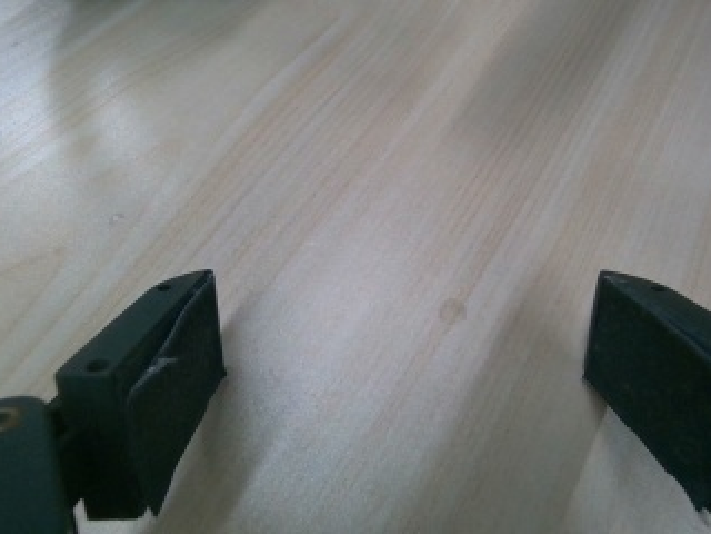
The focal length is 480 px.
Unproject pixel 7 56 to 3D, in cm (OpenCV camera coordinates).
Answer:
(-11.1, -6.7, 15.4)

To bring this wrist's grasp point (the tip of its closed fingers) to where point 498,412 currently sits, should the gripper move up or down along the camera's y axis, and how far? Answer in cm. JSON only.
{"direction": "down", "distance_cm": 2.3}

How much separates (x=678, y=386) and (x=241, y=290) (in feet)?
0.288

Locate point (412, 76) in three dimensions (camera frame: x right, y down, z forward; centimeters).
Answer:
(1.8, -5.9, 15.0)

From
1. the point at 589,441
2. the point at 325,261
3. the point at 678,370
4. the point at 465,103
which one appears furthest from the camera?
the point at 465,103

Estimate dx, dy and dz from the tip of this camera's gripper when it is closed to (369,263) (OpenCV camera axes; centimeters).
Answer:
(-0.7, -0.8, 0.5)

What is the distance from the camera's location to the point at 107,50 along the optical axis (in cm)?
15.6

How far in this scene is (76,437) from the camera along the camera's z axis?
0.061 metres

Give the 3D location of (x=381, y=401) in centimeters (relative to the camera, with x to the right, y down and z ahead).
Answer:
(0.5, 2.8, 10.2)

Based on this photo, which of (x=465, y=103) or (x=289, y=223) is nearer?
(x=289, y=223)

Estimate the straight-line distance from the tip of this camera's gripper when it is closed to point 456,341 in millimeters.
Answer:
16

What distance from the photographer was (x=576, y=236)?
12.2 centimetres

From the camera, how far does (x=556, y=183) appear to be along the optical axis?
0.426ft

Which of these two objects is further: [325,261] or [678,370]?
[325,261]

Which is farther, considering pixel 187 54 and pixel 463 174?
pixel 187 54

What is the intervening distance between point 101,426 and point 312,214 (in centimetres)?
7.5

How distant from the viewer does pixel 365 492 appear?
0.094m

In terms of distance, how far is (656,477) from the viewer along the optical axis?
0.094m

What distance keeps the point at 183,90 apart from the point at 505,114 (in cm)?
9.8

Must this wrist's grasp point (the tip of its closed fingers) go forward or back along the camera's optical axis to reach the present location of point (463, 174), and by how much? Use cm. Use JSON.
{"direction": "forward", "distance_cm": 1.8}

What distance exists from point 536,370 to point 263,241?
71 mm

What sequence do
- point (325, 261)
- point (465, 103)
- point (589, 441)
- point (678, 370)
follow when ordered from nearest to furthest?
point (678, 370) → point (589, 441) → point (325, 261) → point (465, 103)

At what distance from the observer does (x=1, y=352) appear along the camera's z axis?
107 mm

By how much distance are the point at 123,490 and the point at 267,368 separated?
44mm

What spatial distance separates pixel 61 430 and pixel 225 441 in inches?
1.62

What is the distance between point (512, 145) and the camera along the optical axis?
137mm

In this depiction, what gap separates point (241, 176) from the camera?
0.429 ft
